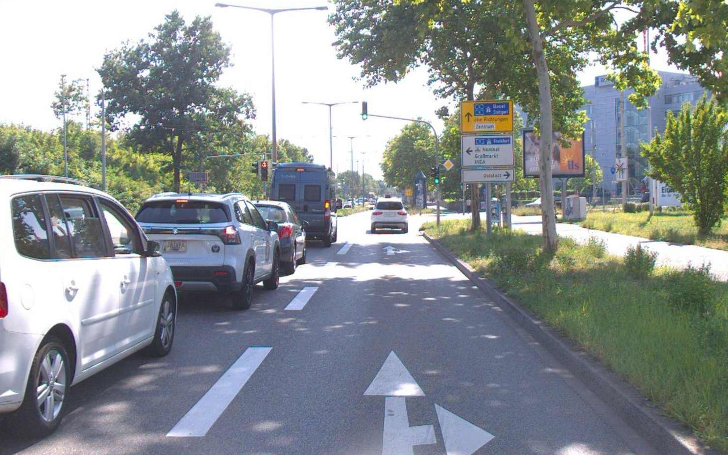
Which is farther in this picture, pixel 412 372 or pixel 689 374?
pixel 412 372

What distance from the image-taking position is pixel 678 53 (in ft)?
58.9

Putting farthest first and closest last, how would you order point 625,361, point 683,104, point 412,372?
point 683,104, point 412,372, point 625,361

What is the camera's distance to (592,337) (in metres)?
7.30

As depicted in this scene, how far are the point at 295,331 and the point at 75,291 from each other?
13.1 feet

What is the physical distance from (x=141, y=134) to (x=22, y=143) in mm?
20084

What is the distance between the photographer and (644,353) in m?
6.29

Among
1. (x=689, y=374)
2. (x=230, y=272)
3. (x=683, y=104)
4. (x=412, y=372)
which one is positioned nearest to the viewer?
(x=689, y=374)

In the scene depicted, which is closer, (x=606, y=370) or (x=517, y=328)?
(x=606, y=370)

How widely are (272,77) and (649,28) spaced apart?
2252 centimetres

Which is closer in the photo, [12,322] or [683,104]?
[12,322]

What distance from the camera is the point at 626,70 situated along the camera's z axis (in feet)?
66.7

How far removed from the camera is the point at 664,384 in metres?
5.54

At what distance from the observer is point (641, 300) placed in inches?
376

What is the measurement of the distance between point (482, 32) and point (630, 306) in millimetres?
19878

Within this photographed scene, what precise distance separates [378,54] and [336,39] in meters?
2.17

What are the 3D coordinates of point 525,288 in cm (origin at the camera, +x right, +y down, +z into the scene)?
(245, 89, 1193)

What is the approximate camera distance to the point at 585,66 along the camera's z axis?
30911 millimetres

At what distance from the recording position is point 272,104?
37.6 metres

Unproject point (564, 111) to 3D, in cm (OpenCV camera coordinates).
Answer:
(748, -412, 2902)

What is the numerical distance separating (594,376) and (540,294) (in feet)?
13.6

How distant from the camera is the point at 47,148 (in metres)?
62.4

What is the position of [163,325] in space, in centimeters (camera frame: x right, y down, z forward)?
(-195, 91, 789)
